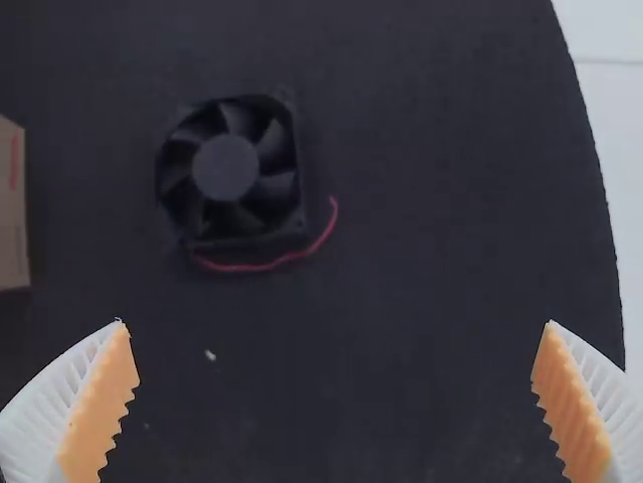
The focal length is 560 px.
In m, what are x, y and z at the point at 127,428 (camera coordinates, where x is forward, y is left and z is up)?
(0.343, 0.140, -0.121)

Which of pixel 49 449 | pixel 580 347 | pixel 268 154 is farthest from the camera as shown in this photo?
pixel 268 154

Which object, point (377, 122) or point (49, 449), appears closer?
point (49, 449)

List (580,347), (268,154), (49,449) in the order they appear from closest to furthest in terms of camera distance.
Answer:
(49,449) → (580,347) → (268,154)

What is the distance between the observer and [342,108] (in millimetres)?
363

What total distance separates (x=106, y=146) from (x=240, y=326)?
163 mm

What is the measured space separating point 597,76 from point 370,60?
18.6 cm

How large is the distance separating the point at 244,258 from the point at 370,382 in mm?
112

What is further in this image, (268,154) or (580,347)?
(268,154)

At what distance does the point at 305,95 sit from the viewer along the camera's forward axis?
1.199 feet

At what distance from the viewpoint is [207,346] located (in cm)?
34.7

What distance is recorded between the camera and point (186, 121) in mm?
339

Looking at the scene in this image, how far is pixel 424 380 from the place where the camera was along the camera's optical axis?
340 millimetres

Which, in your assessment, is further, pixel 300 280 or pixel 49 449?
pixel 300 280

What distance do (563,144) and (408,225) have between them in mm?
130

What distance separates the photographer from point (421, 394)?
339mm

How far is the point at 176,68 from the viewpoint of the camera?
0.372 m

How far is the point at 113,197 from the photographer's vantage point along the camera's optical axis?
36.1cm

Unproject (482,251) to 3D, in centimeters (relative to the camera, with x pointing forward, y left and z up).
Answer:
(34.8, -9.9, 0.2)

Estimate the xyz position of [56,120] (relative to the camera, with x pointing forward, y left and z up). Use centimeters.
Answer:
(37.1, 21.2, 10.4)

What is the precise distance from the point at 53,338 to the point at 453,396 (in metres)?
0.281

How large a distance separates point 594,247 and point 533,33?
0.552ft

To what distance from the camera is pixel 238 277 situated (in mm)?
351
